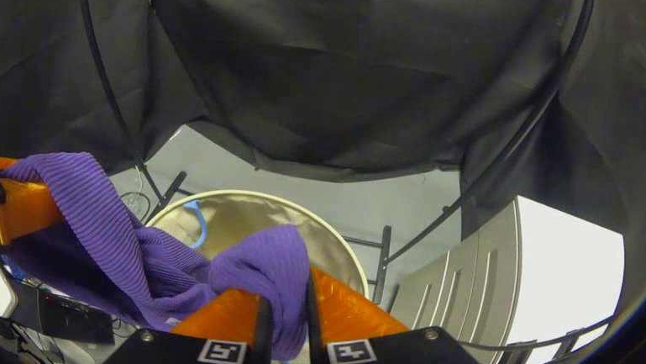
From where the camera is, is the point at (456,55) the more distant one compared to the point at (451,178)? Write 1 for yes and 0 for no. -> 0
For this image, determine the depth of the point at (160,108). -> about 0.938 metres
What depth does the camera see the point at (270,179) at? -> about 1.024 metres
Which object has the greater depth, the point at (401,209) or the point at (215,333)? -> the point at (401,209)
